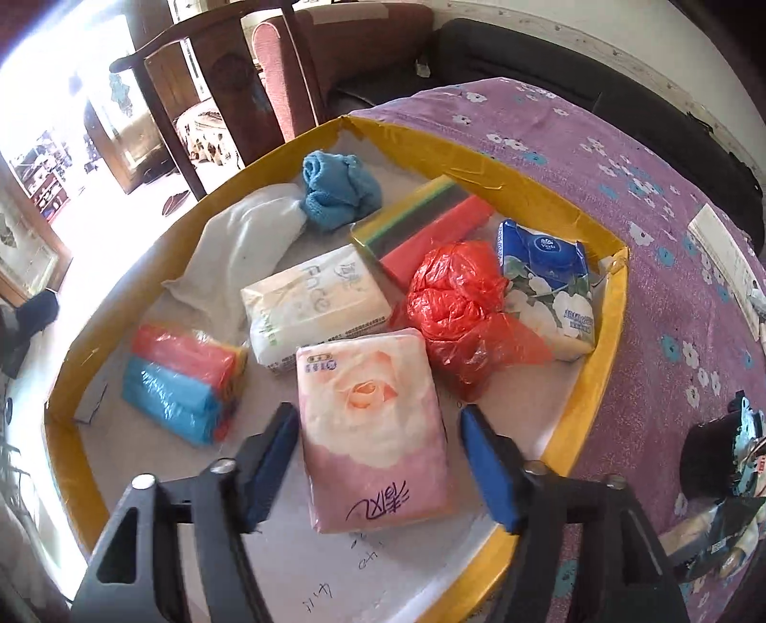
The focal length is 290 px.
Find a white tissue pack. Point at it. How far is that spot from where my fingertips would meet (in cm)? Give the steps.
Where the fingertips would meet: at (381, 411), depth: about 12.9 cm
White tissue pack: at (314, 306), depth: about 13.0 cm
Ahead = object depth - fingertip depth = 13.0 - 12.9 = 0.1 cm
Right of the fingertips: about -3.0 cm
Down from the fingertips: about -4.7 cm
Straight-line distance = sqrt(ahead^2 + right^2 + down^2) = sqrt(0.1^2 + (-3.0)^2 + (-4.7)^2) = 5.6 cm
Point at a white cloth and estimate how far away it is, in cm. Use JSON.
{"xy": [239, 249], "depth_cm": 14.6}
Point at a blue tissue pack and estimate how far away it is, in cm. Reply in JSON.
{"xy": [550, 292], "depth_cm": 12.4}
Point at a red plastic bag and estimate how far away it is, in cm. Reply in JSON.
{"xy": [455, 306], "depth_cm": 11.7}
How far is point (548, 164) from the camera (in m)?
0.223
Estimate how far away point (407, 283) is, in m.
0.141
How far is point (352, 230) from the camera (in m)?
0.162
